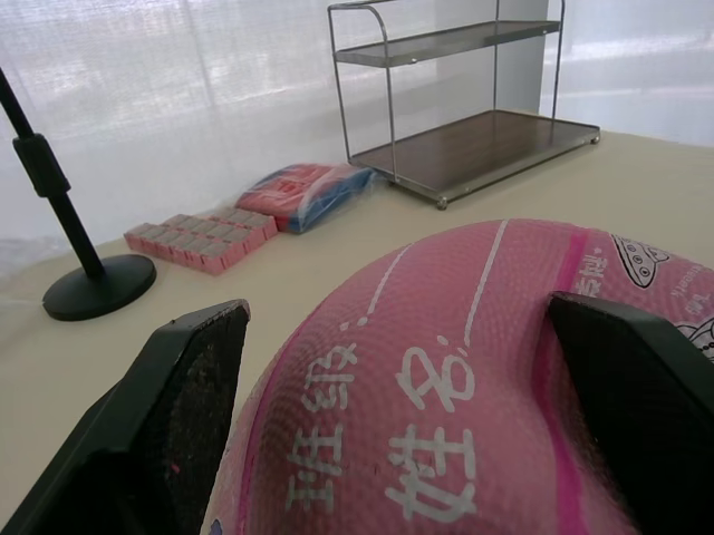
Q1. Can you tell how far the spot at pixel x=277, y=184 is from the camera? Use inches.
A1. 22 in.

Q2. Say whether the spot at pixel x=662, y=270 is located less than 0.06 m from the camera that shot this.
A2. No

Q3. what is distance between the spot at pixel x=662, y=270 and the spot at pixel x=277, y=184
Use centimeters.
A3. Close to 49 cm.

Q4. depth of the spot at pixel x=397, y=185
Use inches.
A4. Roughly 22 in from the viewpoint.

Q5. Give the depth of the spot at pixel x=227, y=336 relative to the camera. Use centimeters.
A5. Depth: 9 cm.

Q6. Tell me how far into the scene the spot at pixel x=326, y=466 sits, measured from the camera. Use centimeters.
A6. Approximately 7 cm.

